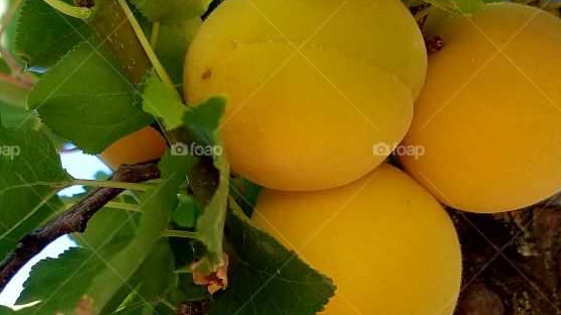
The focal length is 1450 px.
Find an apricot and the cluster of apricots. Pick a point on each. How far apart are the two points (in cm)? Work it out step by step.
Apricot: pixel (307, 75), depth ≈ 26.8 cm
Cluster of apricots: pixel (375, 108), depth ≈ 27.2 cm
Difference across the image ≈ 1.4 cm
Depth difference = 27.2 − 26.8 = 0.4 cm
Distance = √(difference across the image² + depth difference²) = √(1.4² + 0.4²) = 1.5 cm
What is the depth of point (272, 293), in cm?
27.1
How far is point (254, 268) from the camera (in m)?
0.276
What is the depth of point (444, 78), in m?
0.297
